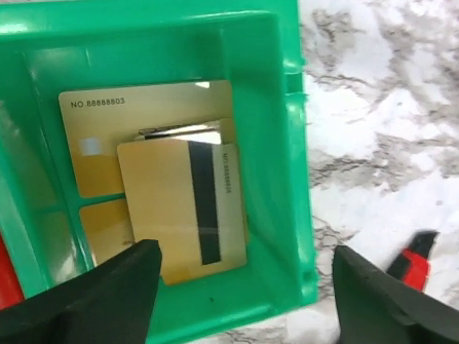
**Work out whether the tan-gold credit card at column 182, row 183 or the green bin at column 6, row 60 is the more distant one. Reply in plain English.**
In terms of distance to the camera, between the tan-gold credit card at column 182, row 183 and the green bin at column 6, row 60 the larger belongs to the tan-gold credit card.

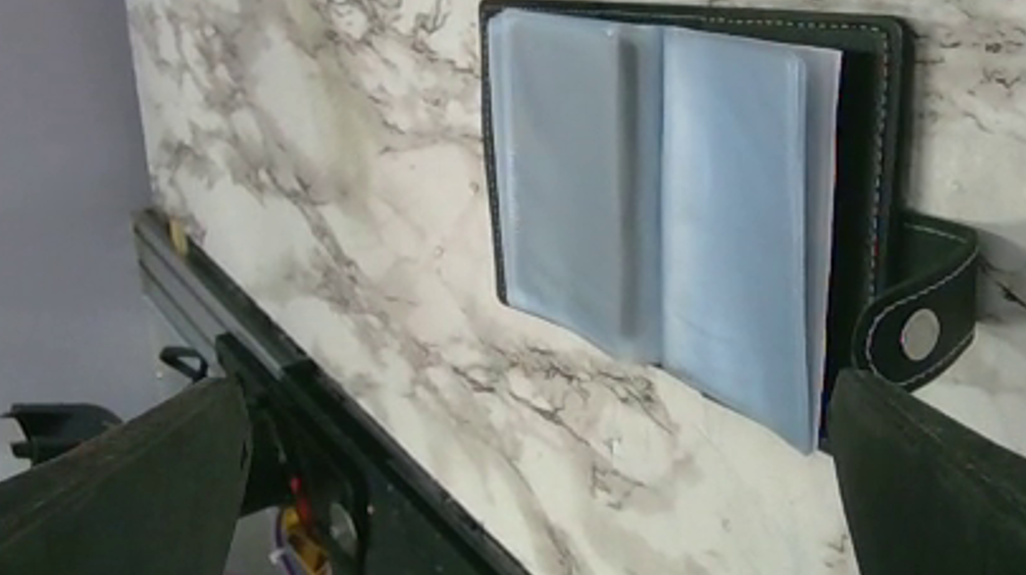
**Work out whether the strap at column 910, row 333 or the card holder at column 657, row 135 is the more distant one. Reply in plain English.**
In terms of distance to the camera, between the strap at column 910, row 333 and the card holder at column 657, row 135 the larger belongs to the card holder.

